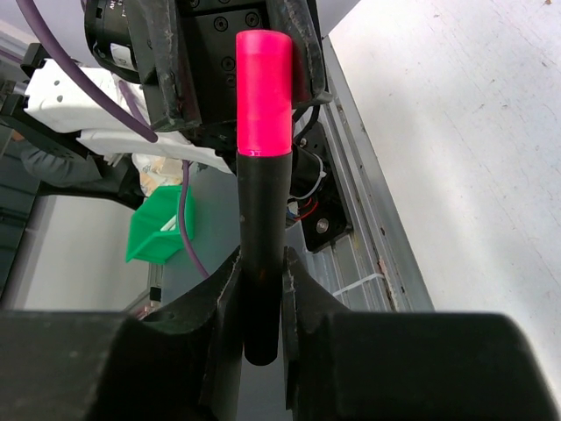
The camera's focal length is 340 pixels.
### whether the point at (365, 31) is farther from the viewer than the point at (447, 299)
A: Yes
B: No
A

### I'd like the distance from the camera to the point at (113, 260).
A: 336.7 cm
B: 229.0 cm
C: 495.1 cm
D: 155.7 cm
B

### Measured from the camera, is the point at (272, 283) farther than the point at (58, 182)?
A: Yes
B: No
B

### Need the closer of the point at (277, 189) and the point at (335, 203) to the camera.
A: the point at (335, 203)
B: the point at (277, 189)
B

### Find the distance between the point at (272, 283) and the point at (277, 189).
A: 6.1 cm
B: 3.2 cm
B

### Taking depth into account, what's the distance between the point at (335, 203) and the point at (58, 182)?
A: 261.5 cm
B: 426.9 cm
C: 160.2 cm
D: 98.2 cm
C

